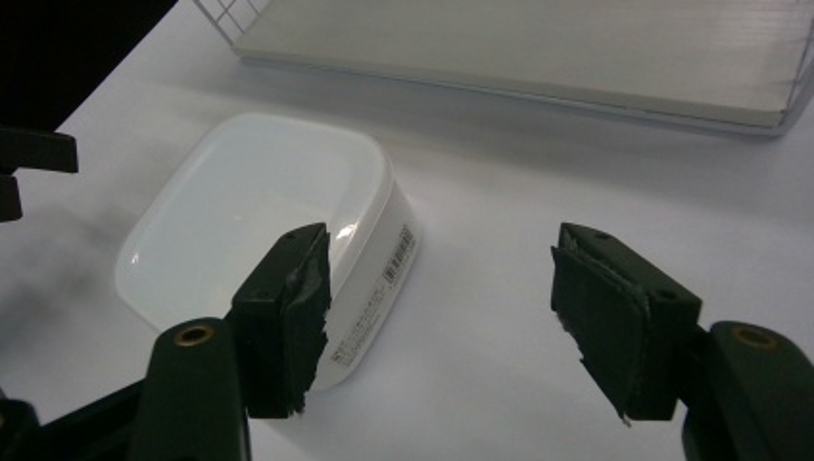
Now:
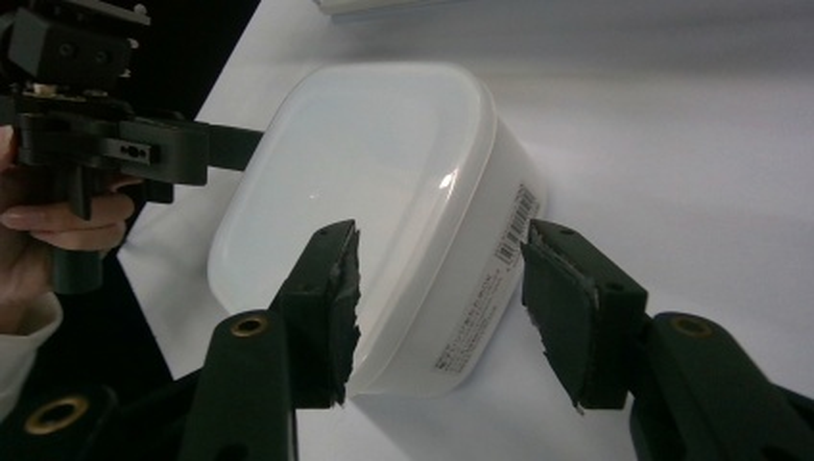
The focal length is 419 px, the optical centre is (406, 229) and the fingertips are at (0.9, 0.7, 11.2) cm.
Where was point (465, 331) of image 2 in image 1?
[356, 332]
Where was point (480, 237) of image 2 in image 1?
[374, 261]
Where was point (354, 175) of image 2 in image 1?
[275, 206]
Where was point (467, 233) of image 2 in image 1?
[365, 257]
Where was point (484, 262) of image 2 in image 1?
[374, 280]
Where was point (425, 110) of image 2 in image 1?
[340, 164]
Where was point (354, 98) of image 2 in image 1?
[277, 144]
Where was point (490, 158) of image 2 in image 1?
[386, 204]
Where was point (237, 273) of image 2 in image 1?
[149, 280]
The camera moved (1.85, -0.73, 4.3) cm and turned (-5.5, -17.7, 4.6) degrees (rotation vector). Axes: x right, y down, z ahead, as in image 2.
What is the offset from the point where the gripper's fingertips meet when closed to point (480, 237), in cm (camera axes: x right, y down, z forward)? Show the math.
Match in image 1: (374, 261)
Lens distortion: small
With the camera's turn undone = (374, 261) rotated by (5.5, 17.7, -4.6) degrees = (506, 218)
Disparity in x = 506 - 480 = 26 px
Pixels from centre = 506 - 406 = 100 px
Depth = (focal length * move right - pixels from centre * move ahead) / disparity = (419 * 1.85 - 100 * 4.3) / 26 = (775.15 - 430) / 26 = 345.15 / 26 = 13.3 cm
Right of the camera = (x - centre x) * depth / focal length = (480 - 406) * 13.3 / 419 = 2.3 cm
Down from the camera = (y - centre y) * depth / focal length = (237 - 229) * 13.3 / 419 = 0.3 cm
From the fingertips = (right, down, depth) - fingertips = (2.3, 0.3, 13.3) - (0.9, 0.7, 11.2) = (1.4, -0.4, 2.1) cm
Between the fingers? no
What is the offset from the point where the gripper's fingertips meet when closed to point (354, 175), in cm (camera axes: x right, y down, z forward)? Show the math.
Match in image 1: (275, 206)
Lens distortion: small
With the camera's turn undone = (275, 206) rotated by (5.5, 17.7, -4.6) degrees = (405, 172)
Disparity in x = 405 - 354 = 51 px
Pixels from centre = 405 - 406 = -1 px
Depth = (focal length * move right - pixels from centre * move ahead) / disparity = (419 * 1.85 - (-1) * 4.3) / 51 = (775.15 - (-4.3)) / 51 = 779.45 / 51 = 15.3 cm
Right of the camera = (x - centre x) * depth / focal length = (354 - 406) * 15.3 / 419 = -1.9 cm
Down from the camera = (y - centre y) * depth / focal length = (175 - 229) * 15.3 / 419 = -2.0 cm
From the fingertips = (right, down, depth) - fingertips = (-1.9, -2.0, 15.3) - (0.9, 0.7, 11.2) = (-2.8, -2.7, 4.1) cm
Between the fingers? no
